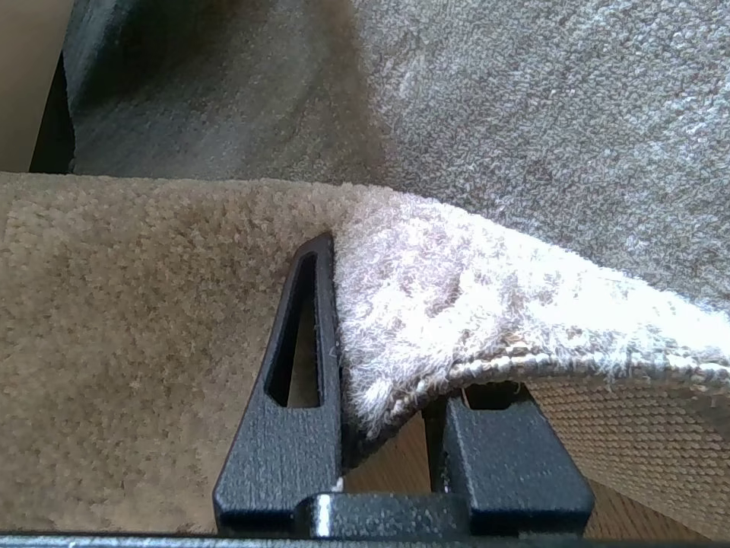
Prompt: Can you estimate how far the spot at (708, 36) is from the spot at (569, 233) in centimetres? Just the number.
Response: 9

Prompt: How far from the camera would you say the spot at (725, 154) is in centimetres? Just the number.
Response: 20

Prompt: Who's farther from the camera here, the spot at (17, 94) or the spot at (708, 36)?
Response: spot at (17, 94)

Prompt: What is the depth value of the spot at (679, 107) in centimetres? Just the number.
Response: 21

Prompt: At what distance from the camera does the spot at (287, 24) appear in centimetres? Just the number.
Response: 36

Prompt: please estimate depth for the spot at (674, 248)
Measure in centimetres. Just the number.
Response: 22

